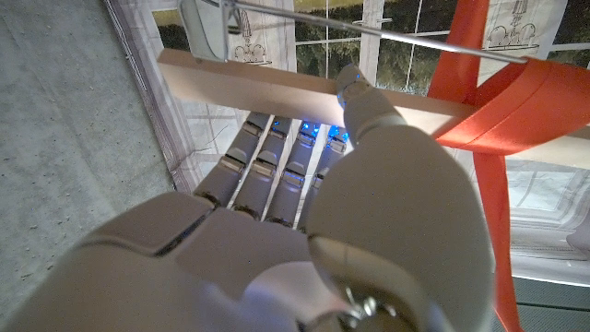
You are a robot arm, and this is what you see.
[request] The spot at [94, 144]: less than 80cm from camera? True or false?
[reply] True.
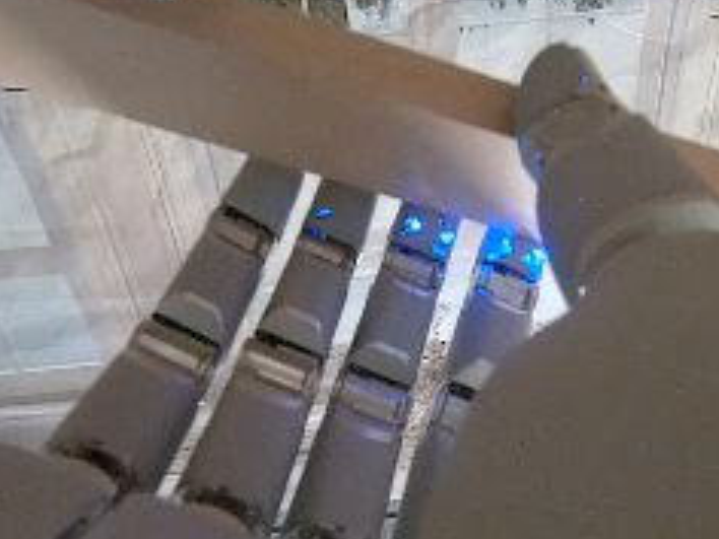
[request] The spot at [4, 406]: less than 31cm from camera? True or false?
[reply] False.
